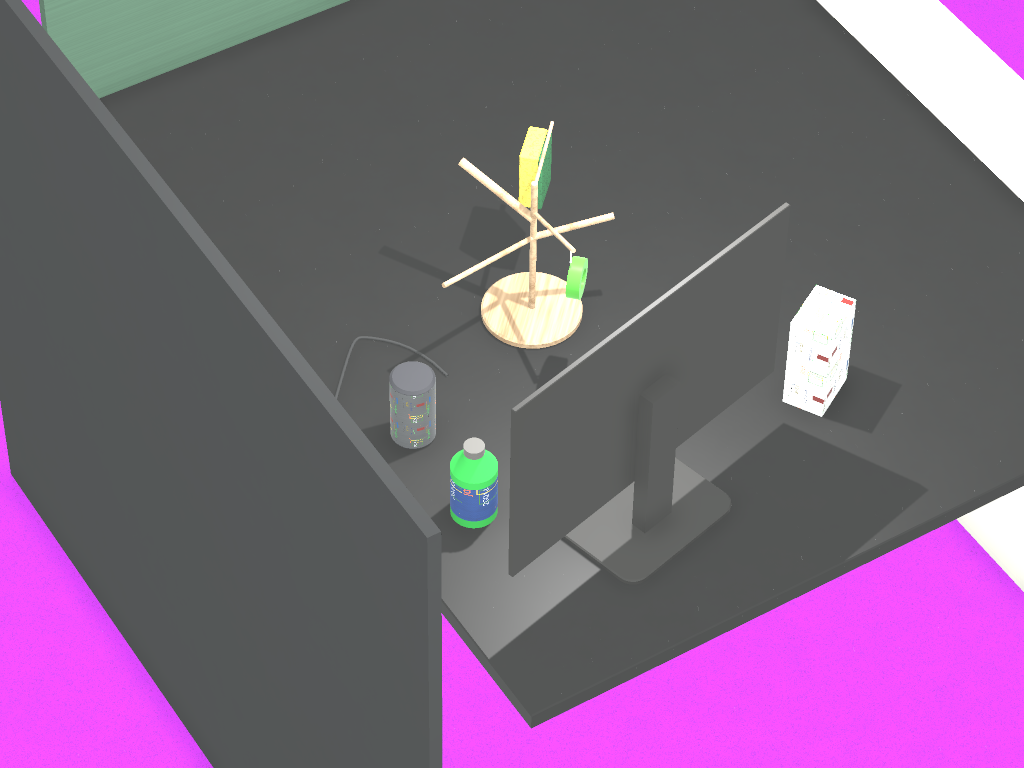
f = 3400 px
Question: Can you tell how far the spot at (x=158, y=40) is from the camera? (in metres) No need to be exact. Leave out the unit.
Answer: 5.4

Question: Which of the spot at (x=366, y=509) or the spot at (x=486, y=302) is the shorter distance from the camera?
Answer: spot at (x=366, y=509)

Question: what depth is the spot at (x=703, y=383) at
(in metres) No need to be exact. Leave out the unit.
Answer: 4.7

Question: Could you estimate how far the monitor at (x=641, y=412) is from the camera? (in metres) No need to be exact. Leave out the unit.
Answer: 4.6

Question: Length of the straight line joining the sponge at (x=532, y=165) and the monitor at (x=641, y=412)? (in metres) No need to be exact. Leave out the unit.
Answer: 0.5

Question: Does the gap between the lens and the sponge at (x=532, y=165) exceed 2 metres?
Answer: Yes.

